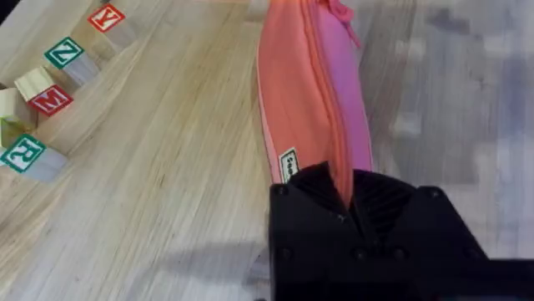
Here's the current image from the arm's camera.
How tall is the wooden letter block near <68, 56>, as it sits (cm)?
3.1 centimeters.
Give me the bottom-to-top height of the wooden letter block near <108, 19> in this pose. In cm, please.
3.2 centimeters.
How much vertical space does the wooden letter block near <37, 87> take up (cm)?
3.0 centimeters.
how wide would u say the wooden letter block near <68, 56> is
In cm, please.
2.7 centimeters.
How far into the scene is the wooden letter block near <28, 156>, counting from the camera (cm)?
25.9 centimeters.
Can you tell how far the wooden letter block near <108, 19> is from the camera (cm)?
31.4 centimeters.
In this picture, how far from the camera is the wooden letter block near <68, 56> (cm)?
29.8 centimeters.
